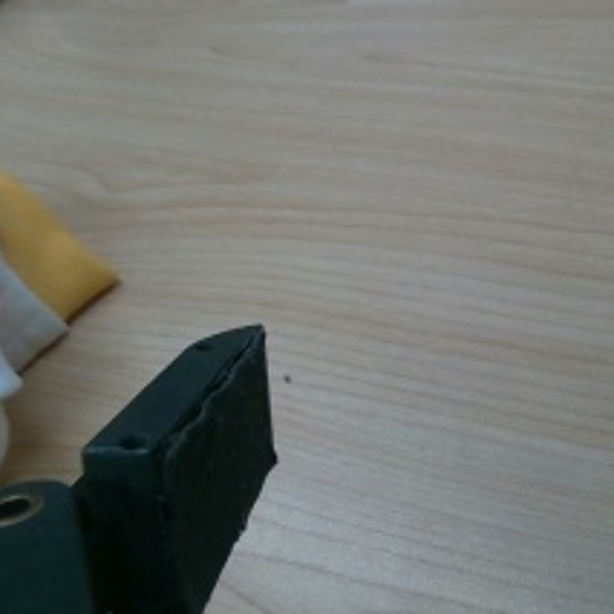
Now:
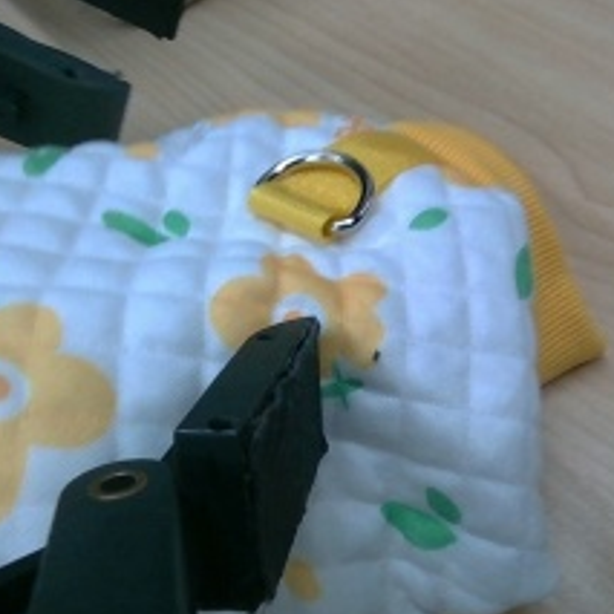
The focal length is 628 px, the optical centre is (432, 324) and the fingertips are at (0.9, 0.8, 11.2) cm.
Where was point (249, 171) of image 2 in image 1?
out of view
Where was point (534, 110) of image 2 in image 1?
[73, 150]
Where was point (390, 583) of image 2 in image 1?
out of view
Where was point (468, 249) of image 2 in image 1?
out of view
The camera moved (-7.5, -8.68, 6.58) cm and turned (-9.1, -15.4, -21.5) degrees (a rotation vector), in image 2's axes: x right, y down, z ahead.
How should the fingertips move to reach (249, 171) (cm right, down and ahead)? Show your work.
In image 1: out of view, so can't triangulate
Depth by eye ≈ 12.6 cm
Right of the camera = (x - centre x) × depth / focal length = (249 - 432) × 12.6 / 628 = -3.7 cm
Down from the camera = (y - centre y) × depth / focal length = (171 - 324) × 12.6 / 628 = -3.1 cm
From the fingertips = (right, down, depth) - fingertips = (-3.7, -3.1, 12.6) - (0.9, 0.8, 11.2) = (-4.6, -3.9, 1.4) cm
If I closed now, would that point be between the fingertips? no
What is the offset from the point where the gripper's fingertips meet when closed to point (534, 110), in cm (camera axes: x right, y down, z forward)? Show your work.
In image 1: (73, 150)
Lens distortion: small
With the camera's turn undone = (73, 150) rotated by (9.1, 15.4, 21.5) degrees = (352, -28)
Shift in x = 352 - 534 = -182 px
Pixels from centre = 352 - 432 = -80 px
Depth = (focal length × move right - pixels from centre × move ahead) / shift = (628 × (-7.5) - (-80) × 6.58) / (-182) = (-4710 - (-526.4)) / (-182) = -4183.6 / (-182) = 23.0 cm
Right of the camera = (x - centre x) × depth / focal length = (534 - 432) × 23.0 / 628 = 3.7 cm
Down from the camera = (y - centre y) × depth / focal length = (110 - 324) × 23.0 / 628 = -7.8 cm
From the fingertips = (right, down, depth) - fingertips = (3.7, -7.8, 23.0) - (0.9, 0.8, 11.2) = (2.8, -8.6, 11.8) cm
If I closed now, would that point be between the fingertips? no
